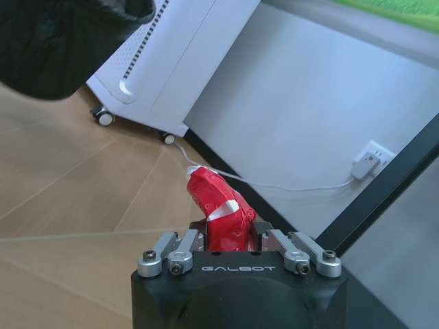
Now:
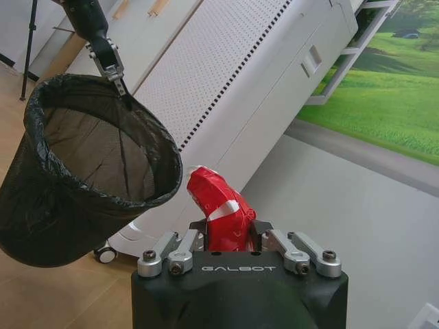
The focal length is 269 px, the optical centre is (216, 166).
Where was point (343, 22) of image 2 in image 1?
out of view
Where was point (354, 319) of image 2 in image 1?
[314, 160]
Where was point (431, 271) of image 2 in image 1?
[379, 116]
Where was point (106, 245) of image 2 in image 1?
[103, 109]
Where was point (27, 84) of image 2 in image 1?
out of view
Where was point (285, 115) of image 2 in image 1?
out of view
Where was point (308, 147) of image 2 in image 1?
[288, 16]
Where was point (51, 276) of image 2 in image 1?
[61, 128]
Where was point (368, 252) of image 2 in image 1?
[332, 108]
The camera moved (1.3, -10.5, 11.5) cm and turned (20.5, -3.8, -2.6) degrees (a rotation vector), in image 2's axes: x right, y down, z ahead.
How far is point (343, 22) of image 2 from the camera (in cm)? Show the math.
In image 1: out of view, so can't triangulate
Depth by eye ≈ 83.8 cm
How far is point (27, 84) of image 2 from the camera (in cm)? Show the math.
In image 1: out of view, so can't triangulate
Depth by eye ≈ 229.8 cm
